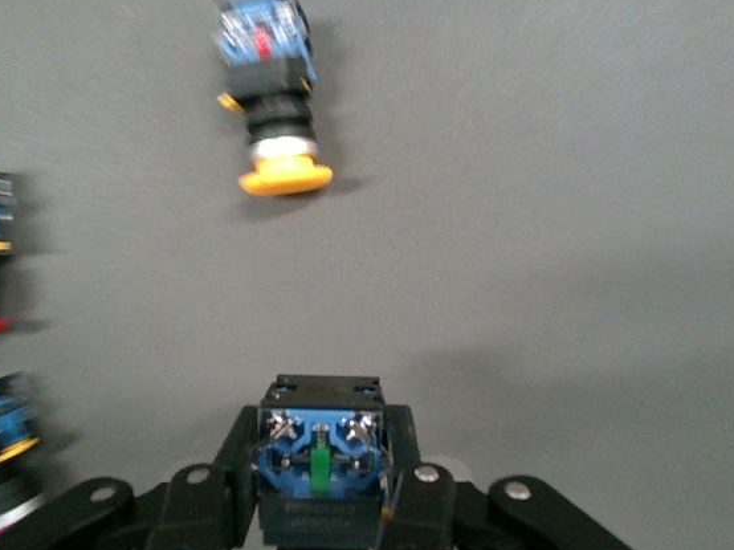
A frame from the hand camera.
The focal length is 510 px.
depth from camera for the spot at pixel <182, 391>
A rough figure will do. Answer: 10 inches
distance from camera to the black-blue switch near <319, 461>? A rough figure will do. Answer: 5 inches
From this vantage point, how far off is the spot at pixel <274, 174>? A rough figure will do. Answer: 8 inches
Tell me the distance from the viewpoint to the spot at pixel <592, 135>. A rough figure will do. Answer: 9 inches
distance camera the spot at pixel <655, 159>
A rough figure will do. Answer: 9 inches
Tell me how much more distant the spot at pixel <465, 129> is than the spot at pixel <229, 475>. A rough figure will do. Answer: 4 inches
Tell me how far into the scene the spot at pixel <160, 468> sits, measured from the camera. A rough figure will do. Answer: 10 inches
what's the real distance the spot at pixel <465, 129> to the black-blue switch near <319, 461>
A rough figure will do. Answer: 6 inches
